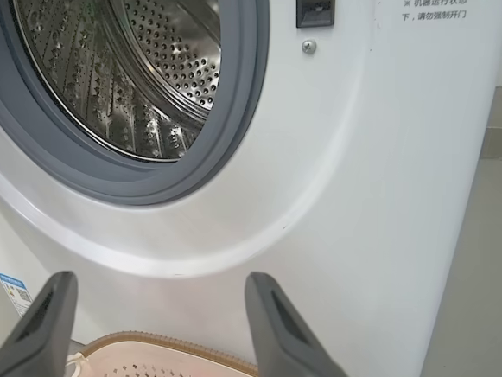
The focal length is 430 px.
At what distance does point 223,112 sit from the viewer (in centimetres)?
34.3

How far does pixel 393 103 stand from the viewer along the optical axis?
0.934ft

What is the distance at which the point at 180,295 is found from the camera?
46.0cm

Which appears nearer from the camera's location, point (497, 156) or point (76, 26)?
point (76, 26)

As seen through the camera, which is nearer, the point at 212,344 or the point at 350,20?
the point at 350,20

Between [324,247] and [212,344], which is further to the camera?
[212,344]

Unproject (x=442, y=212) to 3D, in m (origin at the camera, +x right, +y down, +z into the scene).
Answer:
(0.122, 0.017, 0.311)

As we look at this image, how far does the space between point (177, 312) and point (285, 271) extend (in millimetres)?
164

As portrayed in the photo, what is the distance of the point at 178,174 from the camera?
0.394 m

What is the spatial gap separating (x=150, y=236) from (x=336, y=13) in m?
0.288

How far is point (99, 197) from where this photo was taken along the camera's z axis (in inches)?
18.07

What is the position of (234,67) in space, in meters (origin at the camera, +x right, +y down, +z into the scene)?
(-0.013, -0.088, 0.322)

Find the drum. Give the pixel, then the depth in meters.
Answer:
(114, 36), 0.700 meters

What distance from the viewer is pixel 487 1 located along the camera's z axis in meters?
0.245

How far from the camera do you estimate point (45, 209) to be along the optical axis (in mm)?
508

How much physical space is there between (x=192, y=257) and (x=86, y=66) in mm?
404

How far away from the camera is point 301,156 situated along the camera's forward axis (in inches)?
13.56

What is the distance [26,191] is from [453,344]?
0.626 meters
